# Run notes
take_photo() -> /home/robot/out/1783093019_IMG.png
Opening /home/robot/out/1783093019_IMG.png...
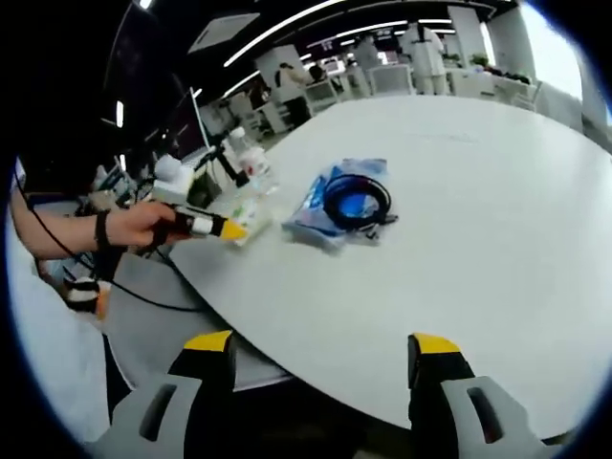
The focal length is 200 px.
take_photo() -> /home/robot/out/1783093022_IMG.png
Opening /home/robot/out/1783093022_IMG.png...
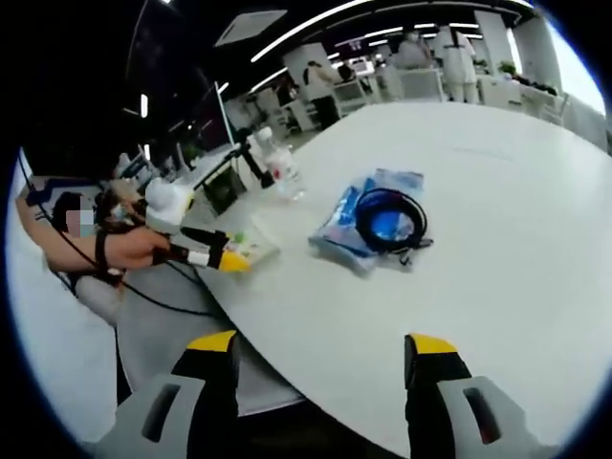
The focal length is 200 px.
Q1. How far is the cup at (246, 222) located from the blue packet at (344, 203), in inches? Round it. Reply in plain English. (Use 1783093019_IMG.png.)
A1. approx 7 inches

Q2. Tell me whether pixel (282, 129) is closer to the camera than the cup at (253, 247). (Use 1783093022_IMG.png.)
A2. No

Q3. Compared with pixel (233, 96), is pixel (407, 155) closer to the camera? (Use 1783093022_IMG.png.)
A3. Yes

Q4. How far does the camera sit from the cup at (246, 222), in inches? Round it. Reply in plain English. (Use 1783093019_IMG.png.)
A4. 13 inches or so.

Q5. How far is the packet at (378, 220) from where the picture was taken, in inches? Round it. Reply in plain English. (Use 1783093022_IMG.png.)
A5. Roughly 12 inches.

